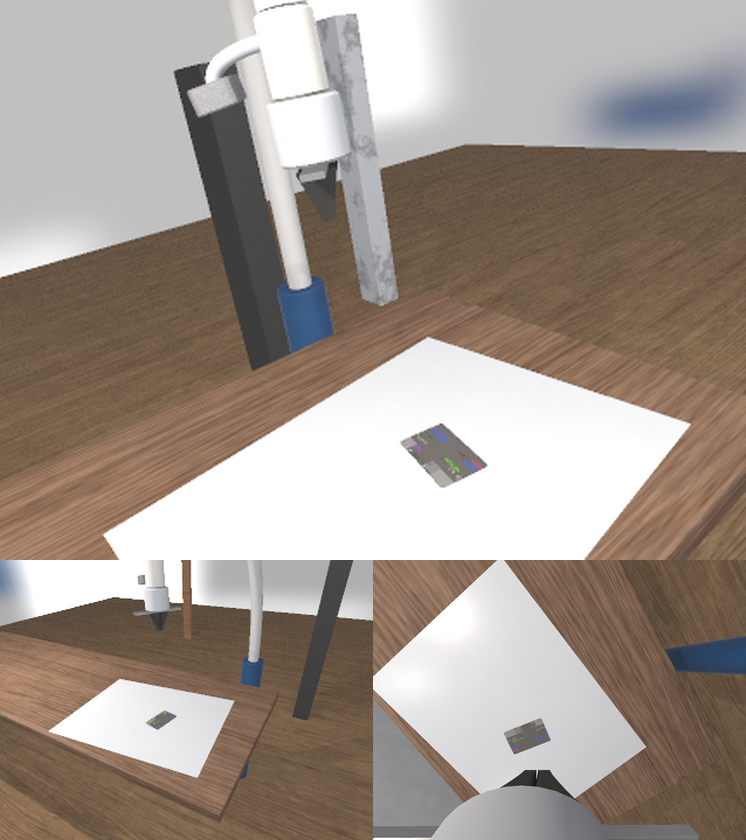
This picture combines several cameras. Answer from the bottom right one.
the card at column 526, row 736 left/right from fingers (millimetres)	left by 46
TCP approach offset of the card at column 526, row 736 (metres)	0.254
